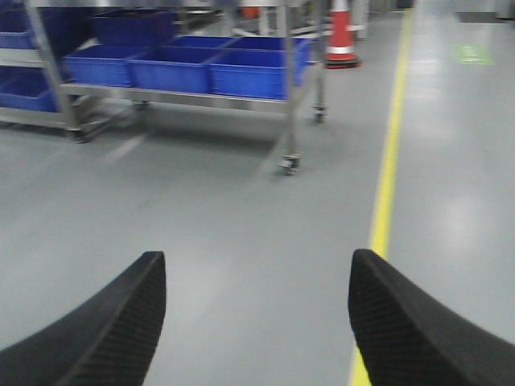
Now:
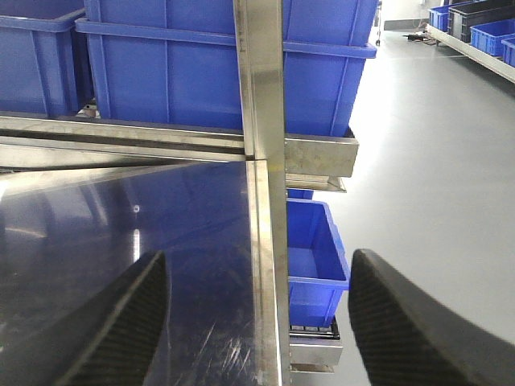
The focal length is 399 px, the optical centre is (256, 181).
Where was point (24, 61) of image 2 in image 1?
out of view
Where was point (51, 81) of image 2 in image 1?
out of view
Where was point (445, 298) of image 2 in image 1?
[282, 253]
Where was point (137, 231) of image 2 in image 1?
out of view
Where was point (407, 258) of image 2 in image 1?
[249, 229]
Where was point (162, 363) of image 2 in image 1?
out of view
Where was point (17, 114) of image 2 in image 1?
out of view
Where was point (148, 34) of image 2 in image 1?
out of view
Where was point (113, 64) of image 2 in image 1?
out of view
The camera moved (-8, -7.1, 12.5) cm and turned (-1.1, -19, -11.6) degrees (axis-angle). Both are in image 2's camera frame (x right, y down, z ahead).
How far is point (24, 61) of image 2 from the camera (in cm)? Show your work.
In image 1: out of view, so can't triangulate
Depth by eye ≈ 63.9 cm
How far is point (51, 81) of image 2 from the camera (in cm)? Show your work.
In image 1: out of view, so can't triangulate
Depth by eye ≈ 66.0 cm
